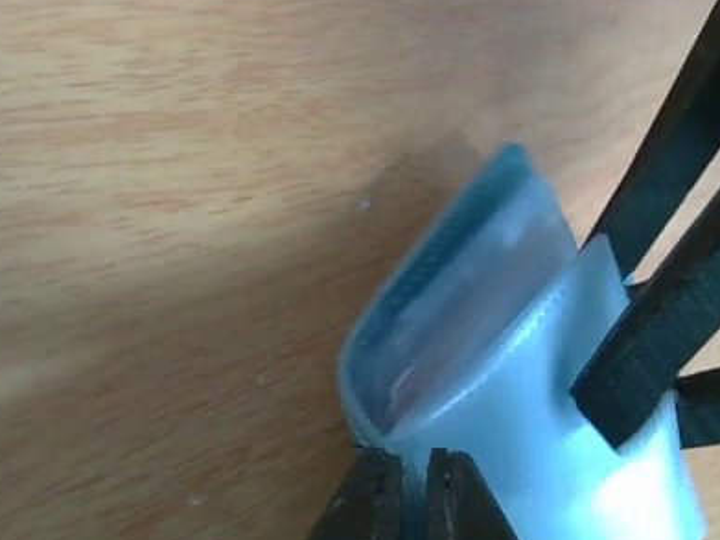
[INFO] point <231, 118> compared to point <37, 157>, nearer: point <37, 157>
[INFO] relative depth point <503, 94> wrt point <319, 493>: 4 cm
[INFO] point <24, 227> → point <660, 129> length: 12 cm
[INFO] point <227, 194> camera distance: 14 cm
[INFO] camera distance point <660, 129> minus point <24, 227>: 2 cm
[INFO] estimated 3D distance, point <227, 194> to point <37, 157>: 3 cm
[INFO] d(point <231, 118>, point <319, 493>): 7 cm
